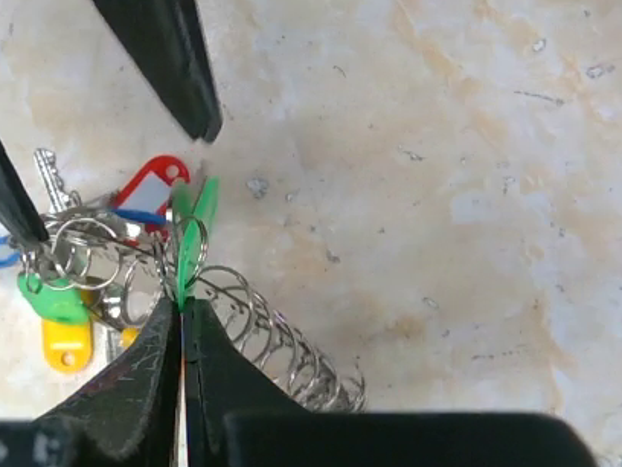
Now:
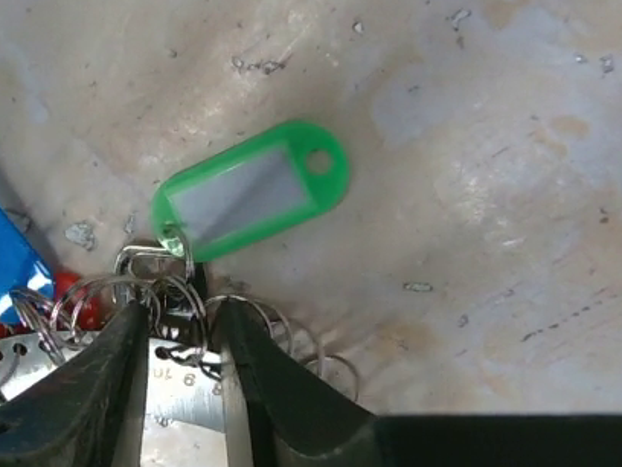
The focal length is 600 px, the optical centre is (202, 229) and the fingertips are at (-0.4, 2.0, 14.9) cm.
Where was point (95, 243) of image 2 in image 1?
[263, 195]
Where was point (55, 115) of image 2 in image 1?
[289, 120]
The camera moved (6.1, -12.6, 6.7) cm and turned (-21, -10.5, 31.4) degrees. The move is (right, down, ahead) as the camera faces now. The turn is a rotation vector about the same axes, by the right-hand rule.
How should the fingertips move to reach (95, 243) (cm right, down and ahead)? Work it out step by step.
In image 1: (263, 195)
Lens distortion: small
Corrected for the turn = (263, 195) rotated by (21, 10.5, -31.4) degrees = (289, -100)
Shift in y = -100 - 243 = -343 px
Pixels from centre = -100 - 229 = -329 px
Depth = (focal length * move down - pixels from centre * move ahead) / shift = (600 * (-12.6) - (-329) * 6.7) / (-343) = (-7560 - (-2204.3)) / (-343) = -5355.7 / (-343) = 15.6 cm
Right of the camera = (x - centre x) * depth / focal length = (95 - 202) * 15.6 / 600 = -2.8 cm
Down from the camera = (y - centre y) * depth / focal length = (243 - 229) * 15.6 / 600 = 0.4 cm
From the fingertips = (right, down, depth) - fingertips = (-2.8, 0.4, 15.6) - (-0.4, 2.0, 14.9) = (-2.4, -1.6, 0.7) cm
Between the fingers? no
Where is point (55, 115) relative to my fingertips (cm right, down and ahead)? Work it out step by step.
In image 1: (289, 120)
Lens distortion: small
Corrected for the turn = (289, 120) rotated by (21, 10.5, -31.4) degrees = (272, -205)
Shift in y = -205 - 115 = -320 px
Pixels from centre = -205 - 229 = -434 px
Depth = (focal length * move down - pixels from centre * move ahead) / shift = (600 * (-12.6) - (-434) * 6.7) / (-320) = (-7560 - (-2907.8)) / (-320) = -4652.2 / (-320) = 14.5 cm
Right of the camera = (x - centre x) * depth / focal length = (55 - 202) * 14.5 / 600 = -3.6 cm
Down from the camera = (y - centre y) * depth / focal length = (115 - 229) * 14.5 / 600 = -2.8 cm
From the fingertips = (right, down, depth) - fingertips = (-3.6, -2.8, 14.5) - (-0.4, 2.0, 14.9) = (-3.2, -4.8, -0.4) cm
Between the fingers? no
